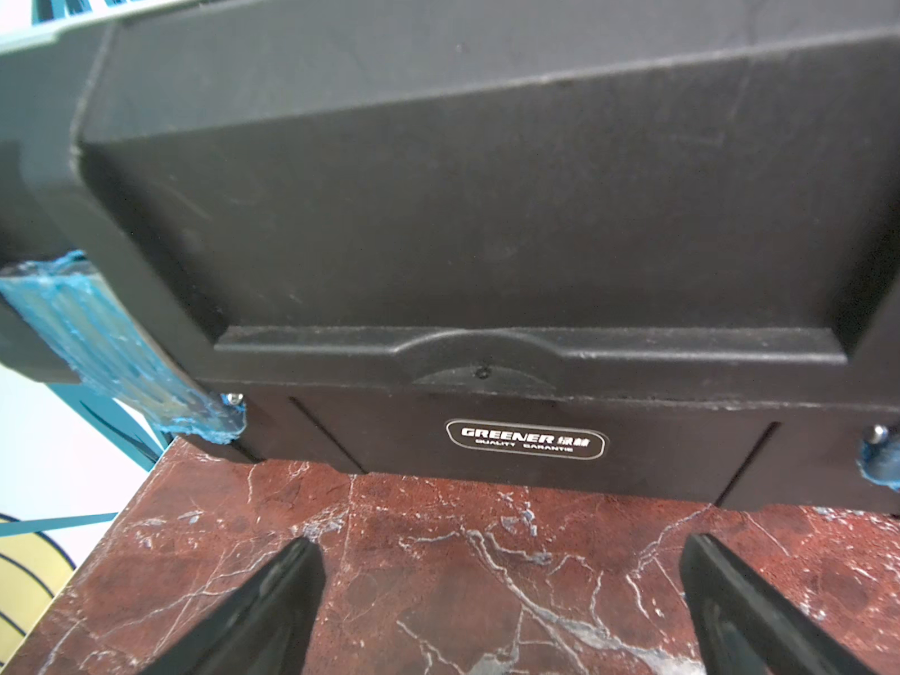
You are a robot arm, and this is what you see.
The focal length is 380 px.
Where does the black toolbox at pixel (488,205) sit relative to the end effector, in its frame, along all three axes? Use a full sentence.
The end effector reaches the black toolbox at pixel (488,205) with its fingertips after moving 0.00 m to the left, 0.08 m up and 0.02 m forward.

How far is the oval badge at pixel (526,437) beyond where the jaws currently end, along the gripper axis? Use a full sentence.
The oval badge at pixel (526,437) lies ahead of the gripper tips, along the gripper axis, by 0.05 m.

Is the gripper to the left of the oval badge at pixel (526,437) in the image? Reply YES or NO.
YES

